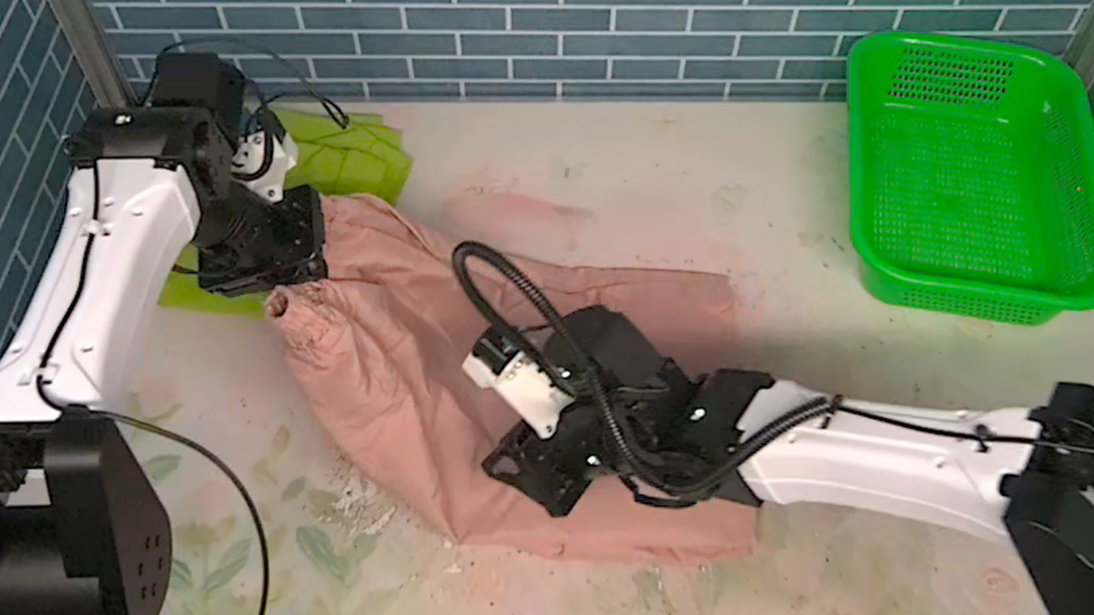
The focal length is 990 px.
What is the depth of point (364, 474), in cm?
84.6
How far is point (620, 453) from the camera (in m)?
0.66
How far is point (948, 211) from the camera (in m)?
1.13
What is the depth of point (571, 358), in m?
0.66
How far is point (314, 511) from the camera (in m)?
0.91
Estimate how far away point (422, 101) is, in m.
1.28
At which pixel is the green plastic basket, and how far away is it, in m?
(980, 170), 1.182 m
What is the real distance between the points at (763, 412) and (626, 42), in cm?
68.2
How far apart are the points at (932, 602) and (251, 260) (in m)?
0.64
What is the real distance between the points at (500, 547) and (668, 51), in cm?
63.8
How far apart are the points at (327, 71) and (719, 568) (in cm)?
76.5
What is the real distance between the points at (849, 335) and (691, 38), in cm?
40.9
